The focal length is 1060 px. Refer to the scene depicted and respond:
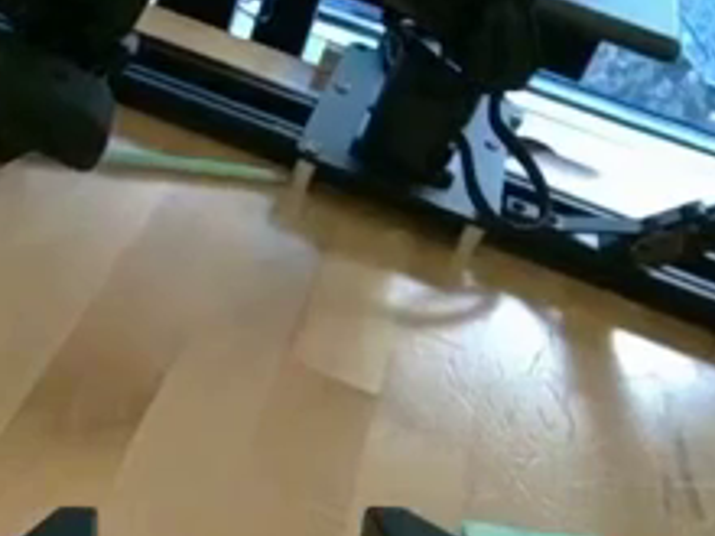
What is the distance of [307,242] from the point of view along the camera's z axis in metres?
0.604

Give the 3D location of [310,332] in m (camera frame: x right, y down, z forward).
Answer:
(-0.025, 0.032, 0.532)

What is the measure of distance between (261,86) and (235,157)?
2.96 inches

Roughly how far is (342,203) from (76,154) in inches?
8.47

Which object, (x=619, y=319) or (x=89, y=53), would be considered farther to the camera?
(x=619, y=319)

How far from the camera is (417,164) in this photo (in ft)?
2.187

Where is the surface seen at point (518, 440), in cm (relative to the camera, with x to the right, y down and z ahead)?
(7.3, 8.2, 52.3)

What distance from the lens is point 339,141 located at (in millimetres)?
670

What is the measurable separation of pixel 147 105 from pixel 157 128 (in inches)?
0.80

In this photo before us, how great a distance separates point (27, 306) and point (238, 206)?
17.5cm

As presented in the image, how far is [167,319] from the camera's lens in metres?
0.495

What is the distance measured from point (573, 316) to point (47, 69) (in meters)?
0.331

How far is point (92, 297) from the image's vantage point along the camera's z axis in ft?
1.601

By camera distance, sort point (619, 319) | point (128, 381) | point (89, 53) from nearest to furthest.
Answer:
point (128, 381) < point (89, 53) < point (619, 319)

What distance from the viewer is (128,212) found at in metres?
0.559

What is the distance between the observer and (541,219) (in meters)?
0.677

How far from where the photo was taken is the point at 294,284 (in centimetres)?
56.2

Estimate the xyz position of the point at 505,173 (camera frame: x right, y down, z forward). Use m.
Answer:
(0.088, -0.058, 0.715)

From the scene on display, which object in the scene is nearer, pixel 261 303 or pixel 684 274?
pixel 261 303

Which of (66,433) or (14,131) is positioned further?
(14,131)

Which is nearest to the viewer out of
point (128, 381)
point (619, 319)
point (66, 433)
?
point (66, 433)

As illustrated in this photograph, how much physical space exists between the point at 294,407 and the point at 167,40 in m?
0.345

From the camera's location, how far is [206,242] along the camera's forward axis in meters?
0.566
